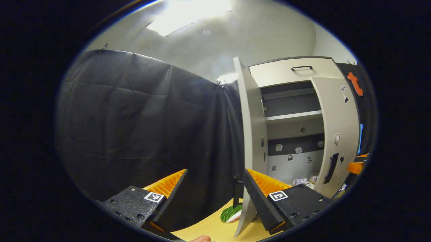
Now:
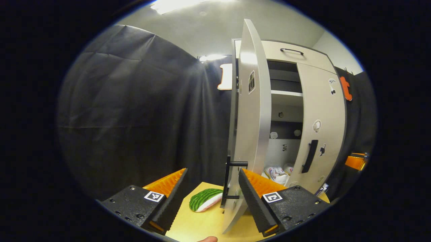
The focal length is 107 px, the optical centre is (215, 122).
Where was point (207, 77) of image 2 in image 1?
[230, 101]
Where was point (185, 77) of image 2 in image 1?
[210, 106]
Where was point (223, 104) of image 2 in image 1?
hidden
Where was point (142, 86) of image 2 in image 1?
[173, 120]
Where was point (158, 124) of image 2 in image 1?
[193, 152]
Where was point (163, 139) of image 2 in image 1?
[198, 164]
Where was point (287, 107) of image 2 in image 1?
[308, 121]
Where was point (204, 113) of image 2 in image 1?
[233, 136]
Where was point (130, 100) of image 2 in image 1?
[165, 134]
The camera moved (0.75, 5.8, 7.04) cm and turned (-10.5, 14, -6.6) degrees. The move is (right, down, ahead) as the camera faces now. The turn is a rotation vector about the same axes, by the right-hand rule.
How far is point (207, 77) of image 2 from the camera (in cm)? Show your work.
Match in image 1: (230, 101)
Lens distortion: too large to triangulate
Depth ≈ 85.7 cm
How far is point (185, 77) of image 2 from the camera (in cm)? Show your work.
Match in image 1: (210, 106)
Lens distortion: too large to triangulate
Depth ≈ 72.4 cm
